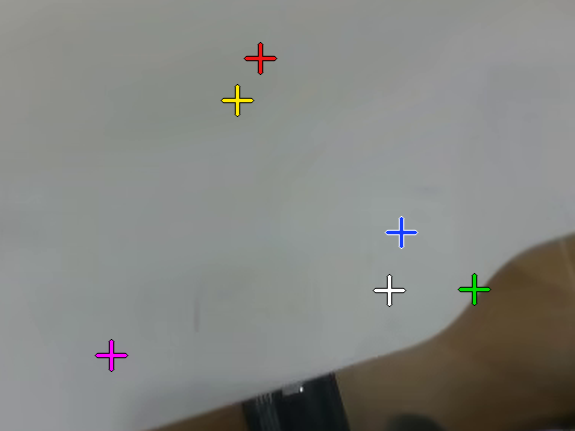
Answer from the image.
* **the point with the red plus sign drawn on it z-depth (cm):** 40.3
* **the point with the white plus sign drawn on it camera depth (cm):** 39.1
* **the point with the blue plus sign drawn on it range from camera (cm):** 39.5
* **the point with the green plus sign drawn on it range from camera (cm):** 39.2
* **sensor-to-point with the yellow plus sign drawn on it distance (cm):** 40.1
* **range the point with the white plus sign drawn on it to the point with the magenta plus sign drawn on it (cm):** 12.0
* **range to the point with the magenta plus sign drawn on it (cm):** 38.6
